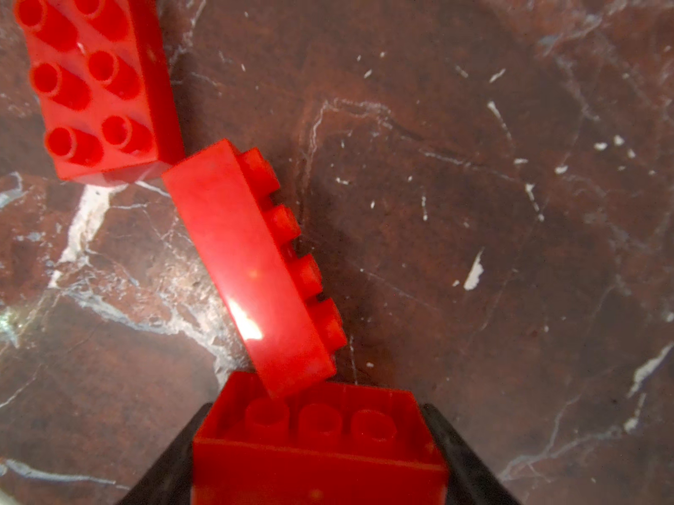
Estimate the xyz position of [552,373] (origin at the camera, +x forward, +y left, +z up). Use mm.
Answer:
(113, -80, -42)

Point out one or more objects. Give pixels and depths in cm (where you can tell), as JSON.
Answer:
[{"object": "tilted brick", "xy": [253, 270], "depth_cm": 7.2}, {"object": "red brick", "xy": [318, 463]}]

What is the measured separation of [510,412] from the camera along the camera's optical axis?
11.3cm

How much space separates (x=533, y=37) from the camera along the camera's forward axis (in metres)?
0.102

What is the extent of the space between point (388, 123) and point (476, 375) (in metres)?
0.092

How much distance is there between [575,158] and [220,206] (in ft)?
0.390

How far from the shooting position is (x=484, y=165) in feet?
0.343

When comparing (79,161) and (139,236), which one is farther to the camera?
(139,236)

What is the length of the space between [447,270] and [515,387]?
0.050m

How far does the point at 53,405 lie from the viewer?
4.03 inches

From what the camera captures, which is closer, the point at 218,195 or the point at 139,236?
the point at 218,195

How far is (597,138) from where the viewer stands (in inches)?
4.17

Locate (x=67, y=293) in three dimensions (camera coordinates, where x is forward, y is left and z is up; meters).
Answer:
(0.099, 0.102, -0.014)

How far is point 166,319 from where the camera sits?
10.2cm

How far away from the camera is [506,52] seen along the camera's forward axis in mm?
102

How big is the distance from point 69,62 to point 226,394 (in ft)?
0.332

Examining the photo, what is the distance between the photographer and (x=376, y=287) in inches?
4.17
